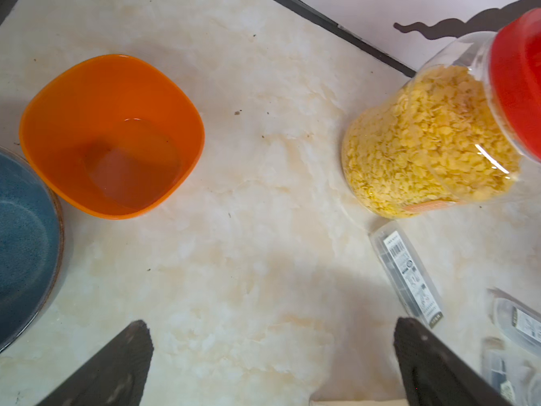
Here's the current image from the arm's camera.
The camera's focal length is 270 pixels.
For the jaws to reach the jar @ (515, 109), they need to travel one hundred sixty-one millimetres to the right, fifty-one millimetres up and one hundred sixteen millimetres forward.
